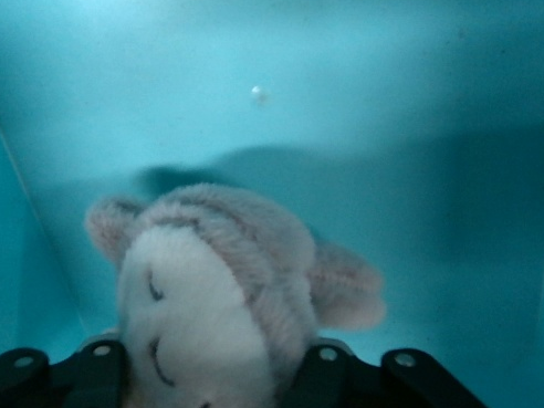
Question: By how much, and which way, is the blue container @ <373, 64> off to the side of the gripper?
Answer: right 2.2in

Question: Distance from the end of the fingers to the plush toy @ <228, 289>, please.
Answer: 2.3in

